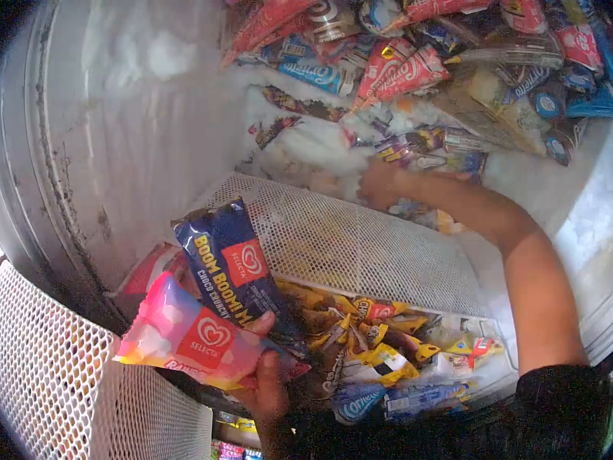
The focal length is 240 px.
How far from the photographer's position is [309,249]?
309mm

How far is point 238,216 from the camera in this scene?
178 millimetres

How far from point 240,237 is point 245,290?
41 millimetres

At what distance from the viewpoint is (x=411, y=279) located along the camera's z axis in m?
0.305

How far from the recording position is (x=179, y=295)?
0.100 metres

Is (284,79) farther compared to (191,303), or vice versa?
(284,79)

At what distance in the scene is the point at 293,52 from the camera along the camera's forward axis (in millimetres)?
259

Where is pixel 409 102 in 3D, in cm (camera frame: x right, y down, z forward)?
(19.8, -25.1, 38.0)

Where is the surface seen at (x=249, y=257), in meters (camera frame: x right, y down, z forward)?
(-0.044, 0.021, 0.178)

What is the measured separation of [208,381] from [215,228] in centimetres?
10.9

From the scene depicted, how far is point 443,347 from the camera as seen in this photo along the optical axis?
0.225 m

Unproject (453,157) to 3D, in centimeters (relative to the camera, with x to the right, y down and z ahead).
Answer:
(32.9, -16.6, 43.9)

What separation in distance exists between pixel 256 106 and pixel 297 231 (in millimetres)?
309

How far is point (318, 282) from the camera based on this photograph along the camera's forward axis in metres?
0.266

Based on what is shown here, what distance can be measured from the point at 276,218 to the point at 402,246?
209 mm

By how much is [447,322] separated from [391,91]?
0.331m

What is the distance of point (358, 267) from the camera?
0.301 meters

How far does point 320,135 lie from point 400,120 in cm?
17.9

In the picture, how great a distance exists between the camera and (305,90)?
34.0 cm
